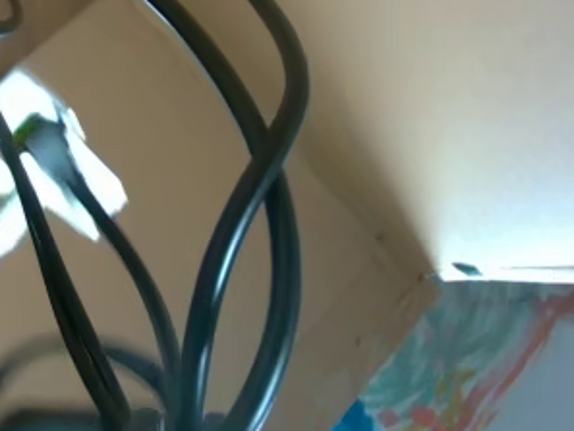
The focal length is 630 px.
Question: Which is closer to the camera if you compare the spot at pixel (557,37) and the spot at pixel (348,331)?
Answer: The spot at pixel (557,37).

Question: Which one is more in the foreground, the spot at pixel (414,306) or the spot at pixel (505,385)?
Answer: The spot at pixel (414,306).

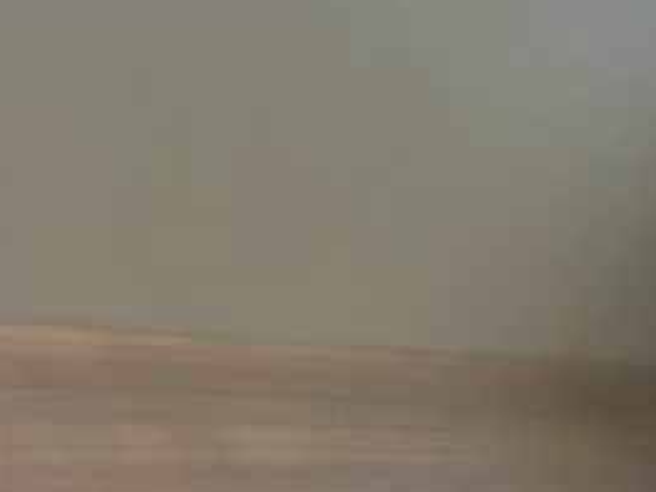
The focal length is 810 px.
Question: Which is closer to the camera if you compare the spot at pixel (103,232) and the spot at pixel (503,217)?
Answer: The spot at pixel (103,232).

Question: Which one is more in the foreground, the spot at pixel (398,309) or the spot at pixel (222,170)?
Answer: The spot at pixel (222,170).

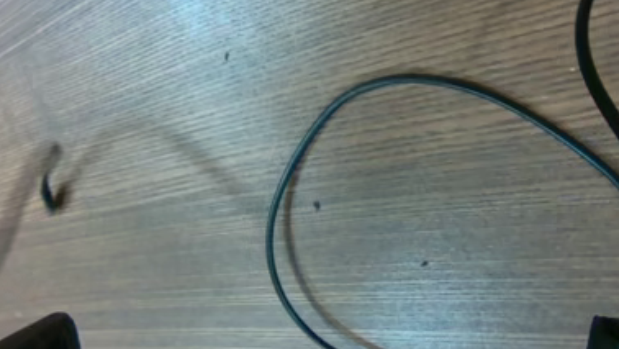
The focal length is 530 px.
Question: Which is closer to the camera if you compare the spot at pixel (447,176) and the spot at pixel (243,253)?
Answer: The spot at pixel (447,176).

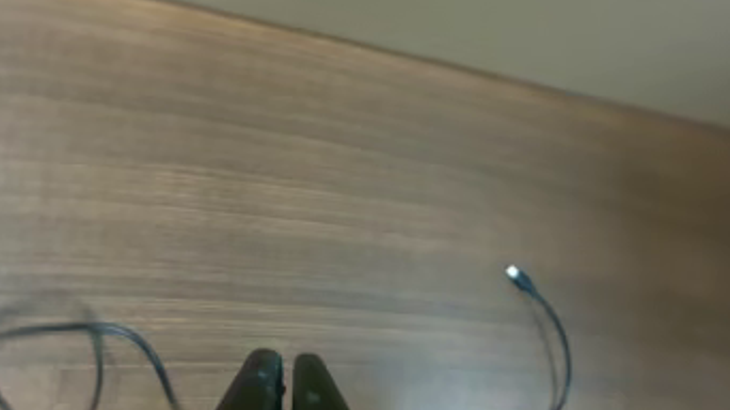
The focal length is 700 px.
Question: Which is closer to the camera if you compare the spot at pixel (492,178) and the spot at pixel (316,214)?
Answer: The spot at pixel (316,214).

